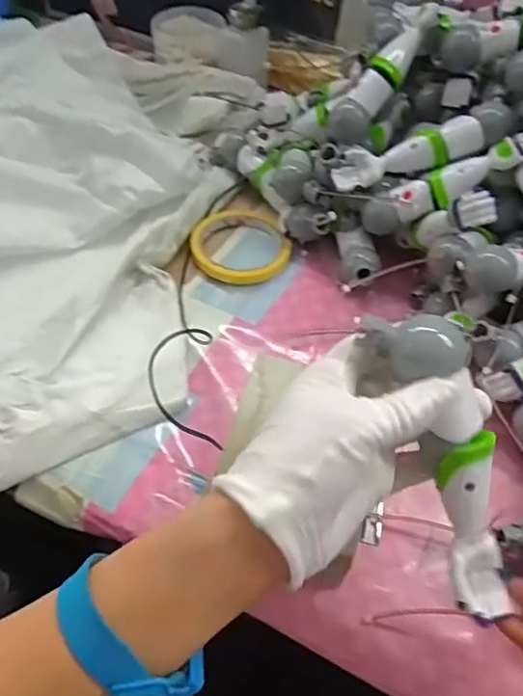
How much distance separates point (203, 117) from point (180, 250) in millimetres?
207

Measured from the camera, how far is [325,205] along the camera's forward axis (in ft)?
1.709

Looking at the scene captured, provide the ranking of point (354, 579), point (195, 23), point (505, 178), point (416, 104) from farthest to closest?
1. point (195, 23)
2. point (416, 104)
3. point (505, 178)
4. point (354, 579)

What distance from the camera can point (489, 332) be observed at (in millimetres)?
401

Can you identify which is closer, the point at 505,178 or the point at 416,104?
the point at 505,178

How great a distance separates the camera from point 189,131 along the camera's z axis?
25.72 inches

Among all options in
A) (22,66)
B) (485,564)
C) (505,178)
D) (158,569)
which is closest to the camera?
(158,569)

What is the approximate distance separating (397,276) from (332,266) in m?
0.060

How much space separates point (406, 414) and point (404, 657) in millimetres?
177

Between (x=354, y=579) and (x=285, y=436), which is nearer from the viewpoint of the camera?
(x=285, y=436)

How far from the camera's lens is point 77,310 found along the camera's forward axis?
1.503 ft

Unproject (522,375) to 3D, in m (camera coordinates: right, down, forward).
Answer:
(0.183, 0.019, 0.390)

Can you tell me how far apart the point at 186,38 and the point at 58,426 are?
0.546 m

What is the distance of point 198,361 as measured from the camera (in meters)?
0.454

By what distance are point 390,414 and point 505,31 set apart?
389 mm

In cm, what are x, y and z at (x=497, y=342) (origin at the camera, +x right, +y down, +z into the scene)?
(17.0, -0.4, 40.2)

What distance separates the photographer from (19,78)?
0.617 m

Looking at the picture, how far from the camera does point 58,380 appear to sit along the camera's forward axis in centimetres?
43.4

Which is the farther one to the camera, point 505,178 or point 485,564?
point 505,178

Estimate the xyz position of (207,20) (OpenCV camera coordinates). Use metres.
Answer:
(-0.072, -0.441, 0.750)

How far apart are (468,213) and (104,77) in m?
0.460

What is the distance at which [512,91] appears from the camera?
1.480ft

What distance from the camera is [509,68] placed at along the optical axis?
0.449m
